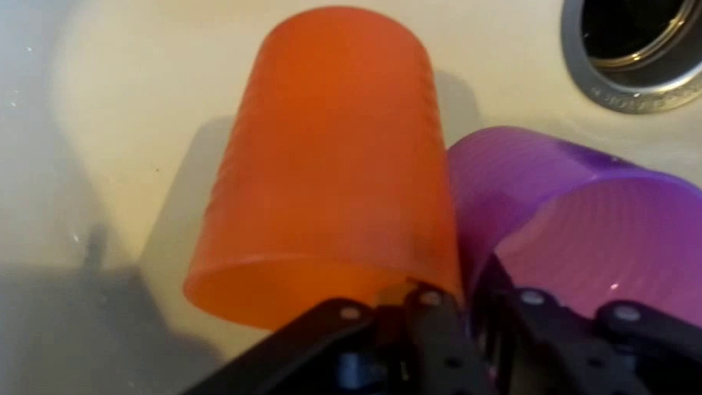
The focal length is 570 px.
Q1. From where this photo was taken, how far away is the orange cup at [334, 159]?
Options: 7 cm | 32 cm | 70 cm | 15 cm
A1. 15 cm

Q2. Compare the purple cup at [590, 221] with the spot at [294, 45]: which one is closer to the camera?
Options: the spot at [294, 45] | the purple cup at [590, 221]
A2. the spot at [294, 45]

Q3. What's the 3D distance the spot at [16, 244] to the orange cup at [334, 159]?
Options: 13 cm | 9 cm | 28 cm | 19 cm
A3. 19 cm

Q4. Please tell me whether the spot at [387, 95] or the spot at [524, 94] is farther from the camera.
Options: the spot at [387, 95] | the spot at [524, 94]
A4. the spot at [524, 94]

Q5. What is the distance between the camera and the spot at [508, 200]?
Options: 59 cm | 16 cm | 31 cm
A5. 16 cm

